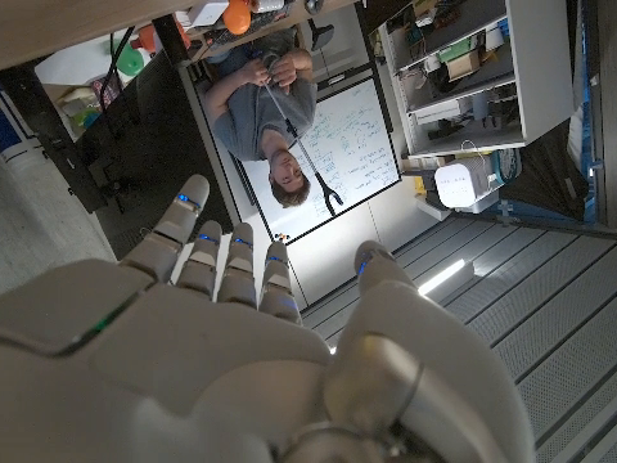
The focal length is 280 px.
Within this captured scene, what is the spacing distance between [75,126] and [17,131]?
427 mm

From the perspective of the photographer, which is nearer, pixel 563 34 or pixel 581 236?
pixel 563 34

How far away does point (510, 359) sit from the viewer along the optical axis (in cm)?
152.8

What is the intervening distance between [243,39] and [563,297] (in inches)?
82.83

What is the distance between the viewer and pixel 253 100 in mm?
1363

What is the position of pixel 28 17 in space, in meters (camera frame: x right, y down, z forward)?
(-0.284, -0.200, 0.281)

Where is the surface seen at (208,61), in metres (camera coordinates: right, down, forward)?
(-0.467, -0.730, 1.320)

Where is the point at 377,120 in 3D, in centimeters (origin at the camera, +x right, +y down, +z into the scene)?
(51.7, -78.0, 221.5)

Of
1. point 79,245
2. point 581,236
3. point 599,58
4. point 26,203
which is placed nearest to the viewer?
point 26,203

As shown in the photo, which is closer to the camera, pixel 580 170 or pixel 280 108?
pixel 280 108

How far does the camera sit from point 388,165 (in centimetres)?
231.8

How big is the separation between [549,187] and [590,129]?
430 mm

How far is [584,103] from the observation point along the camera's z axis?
1.735m

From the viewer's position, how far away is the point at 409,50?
2.262m

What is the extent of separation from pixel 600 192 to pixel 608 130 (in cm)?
36.3

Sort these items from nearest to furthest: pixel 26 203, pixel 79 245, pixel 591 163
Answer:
pixel 26 203, pixel 79 245, pixel 591 163

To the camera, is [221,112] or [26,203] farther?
[221,112]

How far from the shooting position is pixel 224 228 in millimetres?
635

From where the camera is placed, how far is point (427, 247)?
2.625 metres

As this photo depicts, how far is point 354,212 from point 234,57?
5.112 feet

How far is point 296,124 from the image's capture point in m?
1.435

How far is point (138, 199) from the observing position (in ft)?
2.405

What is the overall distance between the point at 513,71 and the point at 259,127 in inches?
58.65
